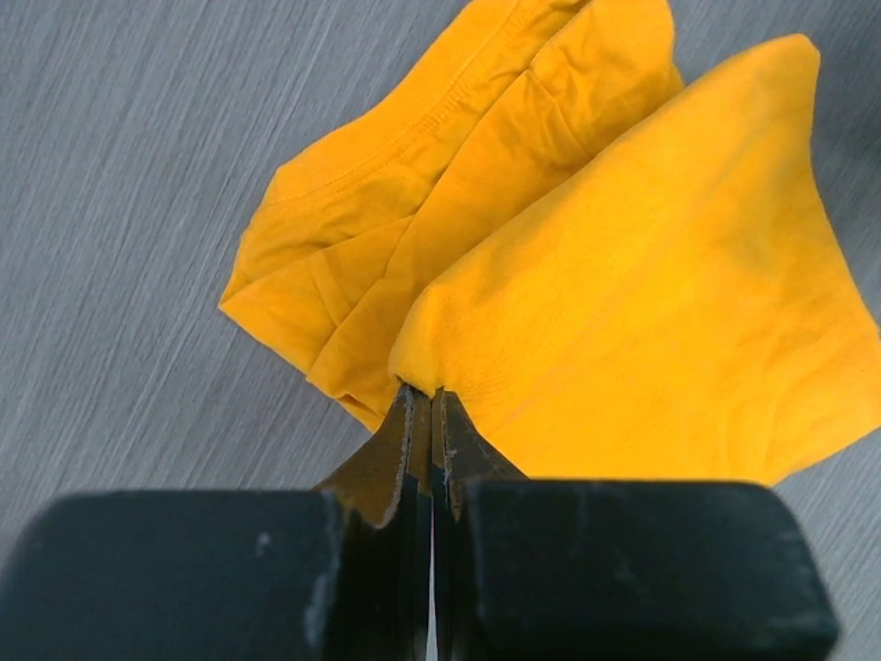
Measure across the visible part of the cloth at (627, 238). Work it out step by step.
Physical size ≈ 27.0 cm
Edge pixels: (250, 229), (835, 243)
Size in the image = sqrt((835 - 250)^2 + (243 - 229)^2) = 585 px
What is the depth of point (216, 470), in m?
0.291
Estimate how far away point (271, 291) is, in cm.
26.4
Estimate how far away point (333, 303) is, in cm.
26.1
